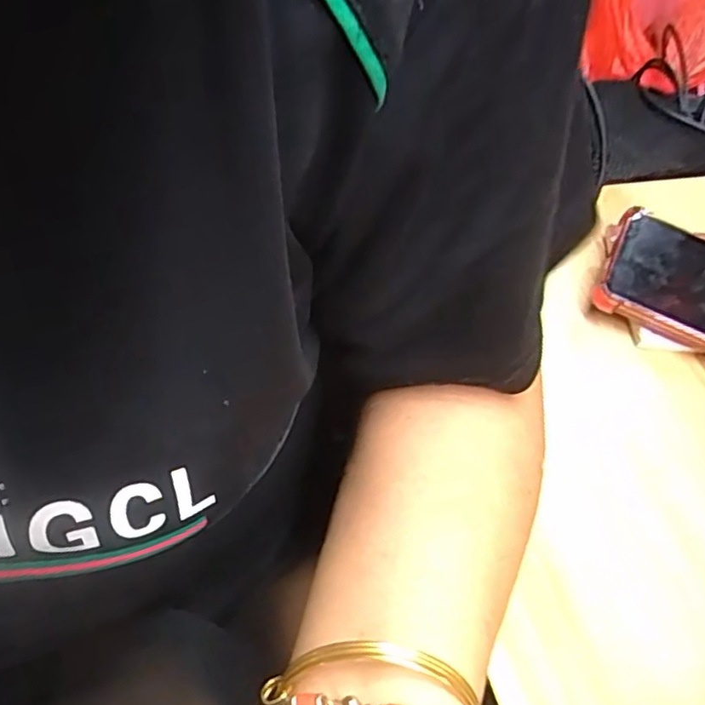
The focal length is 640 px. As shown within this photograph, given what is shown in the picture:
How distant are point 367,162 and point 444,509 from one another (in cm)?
11.3

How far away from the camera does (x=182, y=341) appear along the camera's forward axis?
0.171m

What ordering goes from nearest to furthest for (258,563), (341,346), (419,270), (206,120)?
1. (206,120)
2. (419,270)
3. (341,346)
4. (258,563)

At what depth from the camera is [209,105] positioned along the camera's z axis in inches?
5.65

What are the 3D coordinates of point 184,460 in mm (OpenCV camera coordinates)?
(-51, 33, 189)

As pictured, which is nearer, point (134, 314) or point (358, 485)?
point (134, 314)

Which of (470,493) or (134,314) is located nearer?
(134,314)

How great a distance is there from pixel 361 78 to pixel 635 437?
0.914ft

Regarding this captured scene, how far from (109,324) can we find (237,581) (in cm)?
20.5

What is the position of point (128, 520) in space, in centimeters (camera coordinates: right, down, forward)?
(-6.9, 5.2, 18.6)

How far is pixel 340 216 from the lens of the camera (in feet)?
0.618

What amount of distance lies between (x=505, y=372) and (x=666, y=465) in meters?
0.163

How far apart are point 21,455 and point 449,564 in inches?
5.31

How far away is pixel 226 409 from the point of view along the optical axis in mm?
188

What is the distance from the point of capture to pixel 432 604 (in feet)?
0.634

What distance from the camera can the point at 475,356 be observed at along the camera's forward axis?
0.780 feet

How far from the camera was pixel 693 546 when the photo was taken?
0.330 meters

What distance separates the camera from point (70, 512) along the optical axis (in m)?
0.176

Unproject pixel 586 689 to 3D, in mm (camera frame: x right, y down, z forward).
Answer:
(100, 145, 267)

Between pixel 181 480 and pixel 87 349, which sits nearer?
pixel 87 349

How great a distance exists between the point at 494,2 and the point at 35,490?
0.550 ft

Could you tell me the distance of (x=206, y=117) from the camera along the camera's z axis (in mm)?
144

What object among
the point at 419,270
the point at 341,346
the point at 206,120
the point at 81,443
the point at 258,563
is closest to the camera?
the point at 206,120
